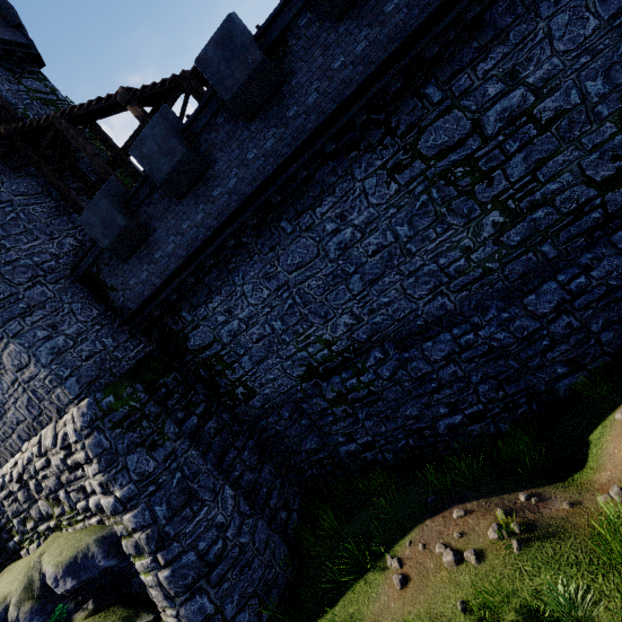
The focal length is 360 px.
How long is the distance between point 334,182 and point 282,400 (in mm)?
7890

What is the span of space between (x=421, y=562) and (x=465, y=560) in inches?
39.1

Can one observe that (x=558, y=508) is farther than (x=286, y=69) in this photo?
No

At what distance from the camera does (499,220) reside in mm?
9596

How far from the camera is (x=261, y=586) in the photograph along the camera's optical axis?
395 inches

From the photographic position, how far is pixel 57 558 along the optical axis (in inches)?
430

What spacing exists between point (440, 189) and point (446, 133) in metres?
1.32

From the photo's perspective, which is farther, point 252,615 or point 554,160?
point 252,615

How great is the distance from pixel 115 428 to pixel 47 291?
16.7 ft

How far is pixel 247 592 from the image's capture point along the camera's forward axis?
32.1 ft

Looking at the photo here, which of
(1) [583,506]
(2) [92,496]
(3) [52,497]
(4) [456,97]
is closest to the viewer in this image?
(1) [583,506]

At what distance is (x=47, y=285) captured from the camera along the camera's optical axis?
11.4 metres

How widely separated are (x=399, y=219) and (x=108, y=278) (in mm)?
9694

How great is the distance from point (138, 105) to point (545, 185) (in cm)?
1213

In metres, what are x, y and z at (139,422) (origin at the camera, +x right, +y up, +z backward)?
(-5.04, -3.25, -10.47)

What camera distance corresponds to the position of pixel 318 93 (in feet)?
28.2

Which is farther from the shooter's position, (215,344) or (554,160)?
(215,344)

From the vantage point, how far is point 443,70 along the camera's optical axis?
8.28 meters

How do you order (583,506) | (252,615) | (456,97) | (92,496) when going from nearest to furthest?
(583,506)
(456,97)
(252,615)
(92,496)

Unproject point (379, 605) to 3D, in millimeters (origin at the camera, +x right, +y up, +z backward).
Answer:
(1419, -6156, -7978)

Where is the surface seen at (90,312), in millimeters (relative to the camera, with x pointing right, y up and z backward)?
(-7607, -17, -12064)

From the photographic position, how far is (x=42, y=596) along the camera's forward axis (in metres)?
11.4

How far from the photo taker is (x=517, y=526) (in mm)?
7248
